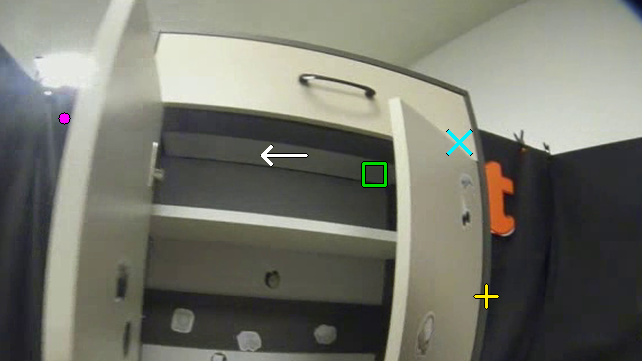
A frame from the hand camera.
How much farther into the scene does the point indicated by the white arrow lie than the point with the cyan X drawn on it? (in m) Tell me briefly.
The point indicated by the white arrow is 0.091 m farther back.
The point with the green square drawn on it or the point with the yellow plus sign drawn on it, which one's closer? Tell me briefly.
It's the point with the yellow plus sign drawn on it.
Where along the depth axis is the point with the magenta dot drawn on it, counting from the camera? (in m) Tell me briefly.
I'd estimate 0.790 m.
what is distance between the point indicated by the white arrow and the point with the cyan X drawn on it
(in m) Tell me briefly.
That's roughly 0.355 m.
